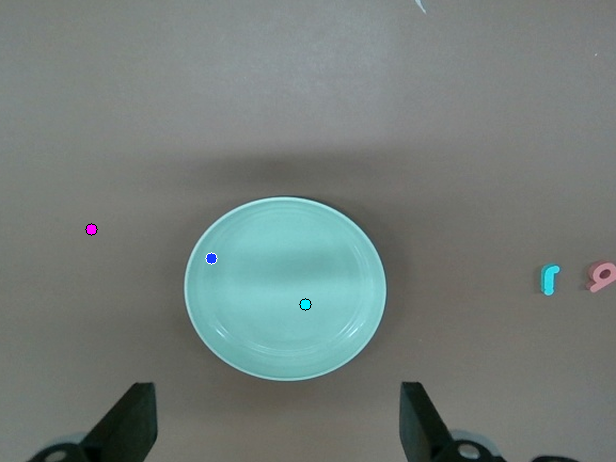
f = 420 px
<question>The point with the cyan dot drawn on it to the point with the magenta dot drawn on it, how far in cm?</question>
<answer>23.0</answer>
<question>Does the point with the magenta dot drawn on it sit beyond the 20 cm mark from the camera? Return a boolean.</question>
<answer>True</answer>
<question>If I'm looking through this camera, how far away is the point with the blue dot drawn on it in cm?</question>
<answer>40.8</answer>
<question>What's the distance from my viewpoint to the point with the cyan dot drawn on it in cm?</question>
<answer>43.2</answer>
